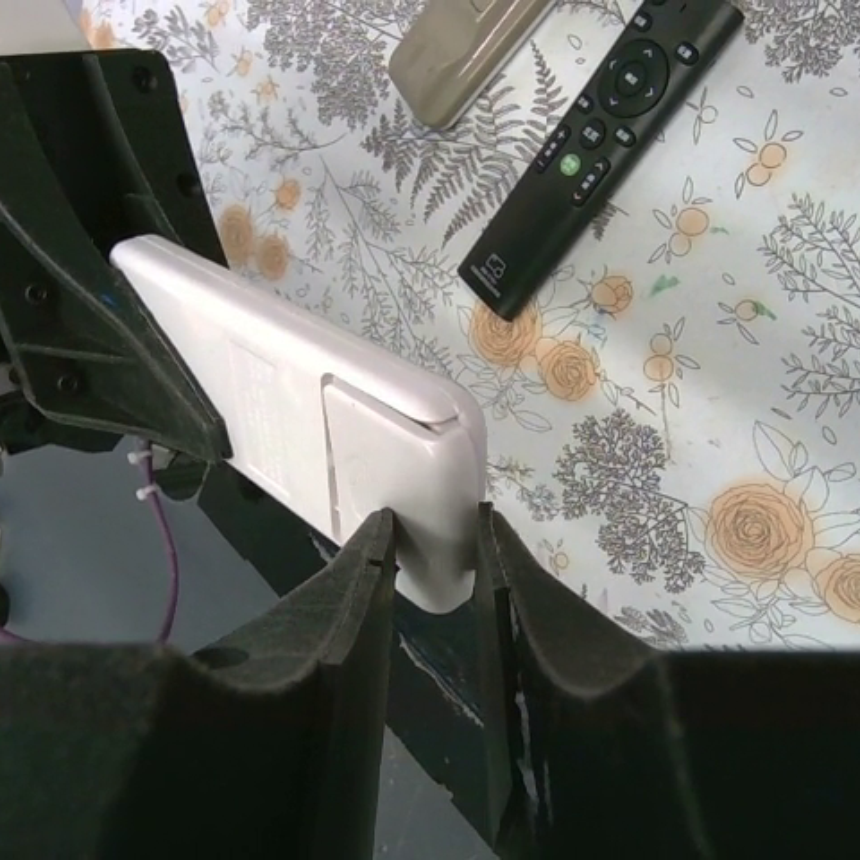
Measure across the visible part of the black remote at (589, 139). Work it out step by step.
True span ≈ 3.8 cm
Opposite edges: (561, 118), (630, 170)
Span in the image = √((630 - 561)² + (170 - 118)²) = 86 px
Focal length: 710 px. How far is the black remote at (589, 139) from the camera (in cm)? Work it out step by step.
Distance = focal length · true span / span in the image = 710 · 3.8 / 86 = 31.4 cm
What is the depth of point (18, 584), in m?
0.719
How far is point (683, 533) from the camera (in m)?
0.301
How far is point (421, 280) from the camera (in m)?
0.371
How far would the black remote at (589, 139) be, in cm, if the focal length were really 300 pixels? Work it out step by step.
Distance = focal length · true span / span in the image = 300 · 3.8 / 86 = 13.3 cm
